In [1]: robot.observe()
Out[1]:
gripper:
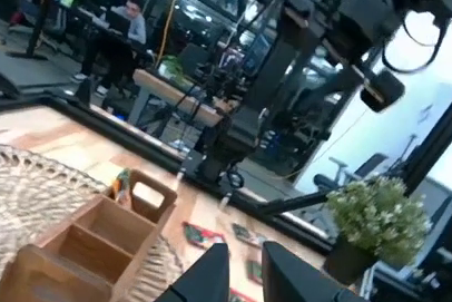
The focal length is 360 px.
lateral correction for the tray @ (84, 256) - left
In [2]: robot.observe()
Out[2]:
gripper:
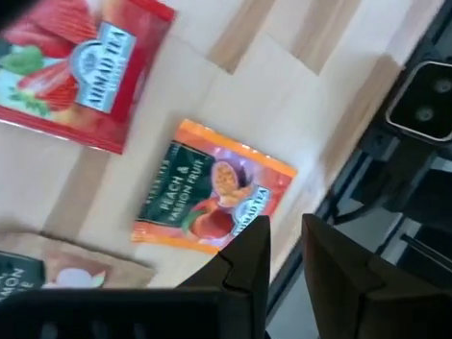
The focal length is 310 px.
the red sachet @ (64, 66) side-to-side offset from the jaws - left: 8.2cm
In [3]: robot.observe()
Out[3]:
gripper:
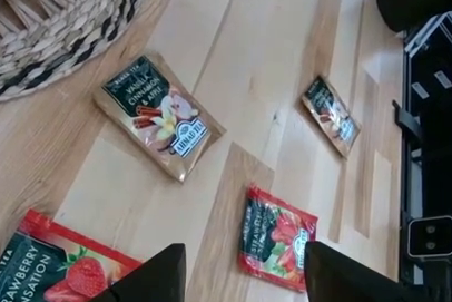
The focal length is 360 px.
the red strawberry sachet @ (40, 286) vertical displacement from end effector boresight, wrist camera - down: 4.3cm
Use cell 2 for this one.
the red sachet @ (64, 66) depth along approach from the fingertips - 2.5cm
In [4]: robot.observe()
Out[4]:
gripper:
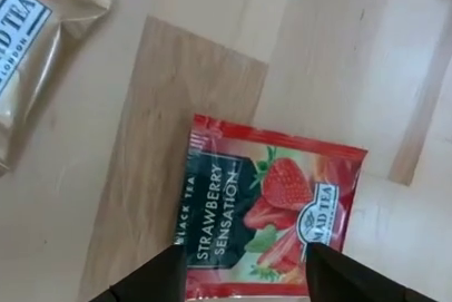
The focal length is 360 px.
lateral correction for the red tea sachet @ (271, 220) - right
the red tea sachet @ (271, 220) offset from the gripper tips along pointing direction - 3.2cm
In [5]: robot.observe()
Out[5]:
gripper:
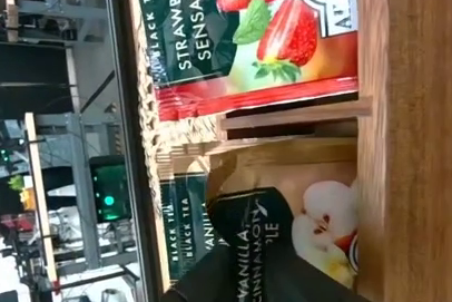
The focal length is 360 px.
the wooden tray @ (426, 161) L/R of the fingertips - right
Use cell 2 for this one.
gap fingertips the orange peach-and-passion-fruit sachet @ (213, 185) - 6.5cm
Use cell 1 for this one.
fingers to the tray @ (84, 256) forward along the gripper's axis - 19.0cm
